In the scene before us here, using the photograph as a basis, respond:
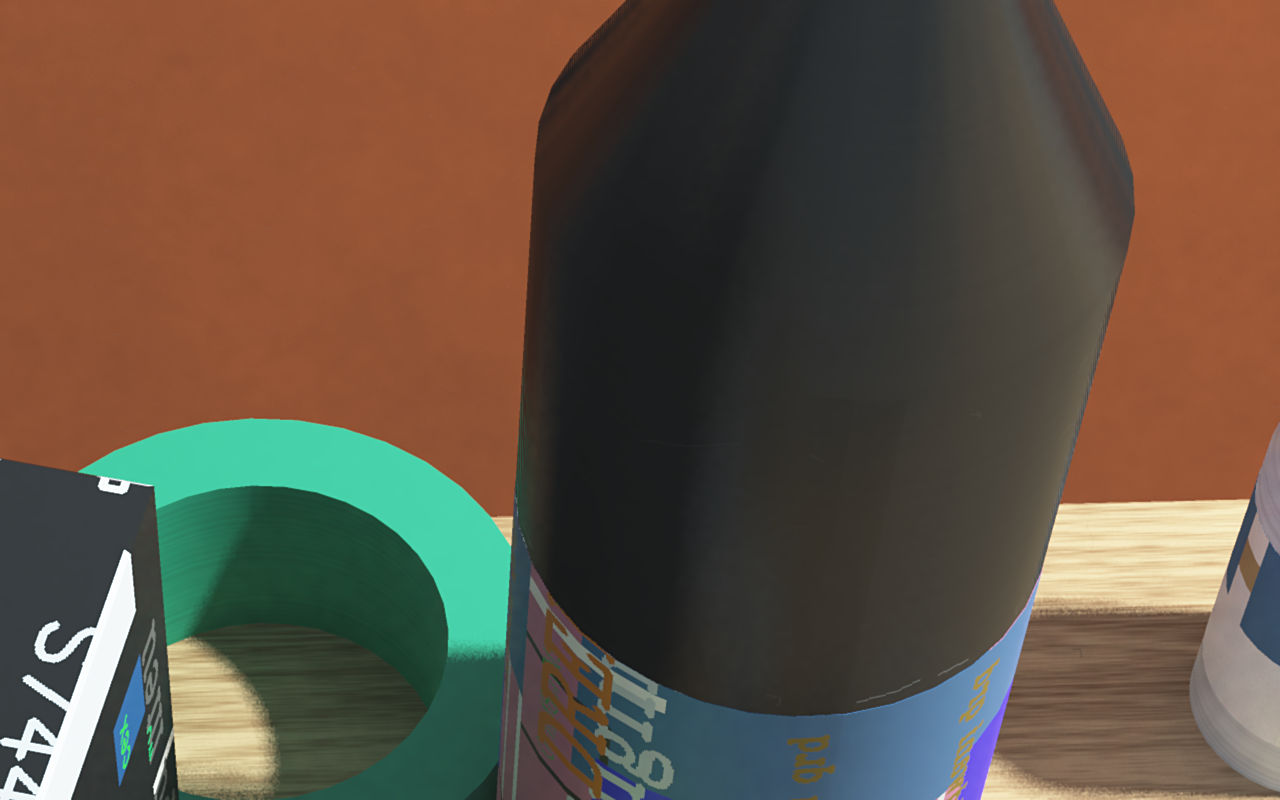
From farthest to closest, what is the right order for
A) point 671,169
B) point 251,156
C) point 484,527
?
point 251,156 → point 484,527 → point 671,169

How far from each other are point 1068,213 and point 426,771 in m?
0.22

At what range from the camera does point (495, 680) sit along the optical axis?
2.084 feet

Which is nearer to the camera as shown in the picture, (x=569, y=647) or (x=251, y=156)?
(x=569, y=647)

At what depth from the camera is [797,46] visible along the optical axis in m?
0.43

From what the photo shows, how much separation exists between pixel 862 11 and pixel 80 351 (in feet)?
2.33

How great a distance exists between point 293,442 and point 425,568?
0.04 meters

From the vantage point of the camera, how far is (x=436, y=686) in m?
0.67

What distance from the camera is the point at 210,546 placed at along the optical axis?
2.213 ft

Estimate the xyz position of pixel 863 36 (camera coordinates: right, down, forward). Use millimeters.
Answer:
(29, -48, 426)

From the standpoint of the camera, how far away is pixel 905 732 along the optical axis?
0.52 metres

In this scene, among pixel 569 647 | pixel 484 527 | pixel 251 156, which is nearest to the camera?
pixel 569 647

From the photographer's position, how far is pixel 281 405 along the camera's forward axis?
112.9cm

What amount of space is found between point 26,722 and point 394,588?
0.784ft

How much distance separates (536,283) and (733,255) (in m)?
0.05

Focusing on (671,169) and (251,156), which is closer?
(671,169)

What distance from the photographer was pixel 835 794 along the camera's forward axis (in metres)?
0.52

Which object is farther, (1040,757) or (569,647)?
(1040,757)

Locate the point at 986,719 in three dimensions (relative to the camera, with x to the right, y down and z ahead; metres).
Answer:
(0.058, 0.053, 0.539)

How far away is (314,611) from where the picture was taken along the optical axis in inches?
27.33

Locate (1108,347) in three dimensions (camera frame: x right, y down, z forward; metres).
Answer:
(0.165, -0.018, 1.140)

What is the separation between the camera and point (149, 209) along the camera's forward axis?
104.7cm

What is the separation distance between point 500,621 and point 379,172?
16.49 inches
